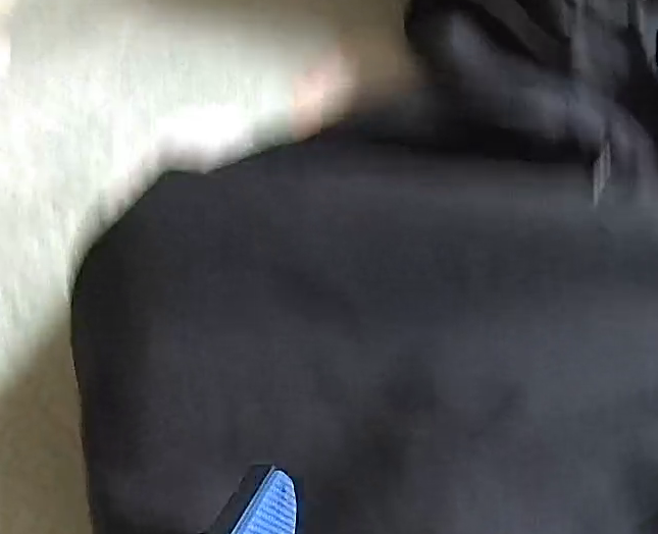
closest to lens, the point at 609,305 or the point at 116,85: The point at 609,305
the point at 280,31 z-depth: 30.8 cm
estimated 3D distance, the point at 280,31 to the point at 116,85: 8.7 cm
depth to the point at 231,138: 28.1 cm
